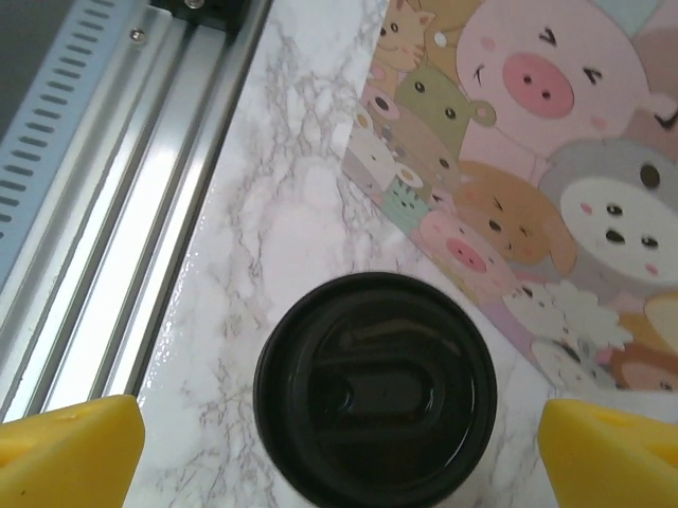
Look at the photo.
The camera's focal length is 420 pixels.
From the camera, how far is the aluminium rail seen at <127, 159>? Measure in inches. 11.0 inches
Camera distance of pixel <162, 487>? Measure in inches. 9.1 inches
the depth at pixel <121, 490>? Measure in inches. 3.4 inches
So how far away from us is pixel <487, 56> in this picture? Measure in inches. 5.7 inches
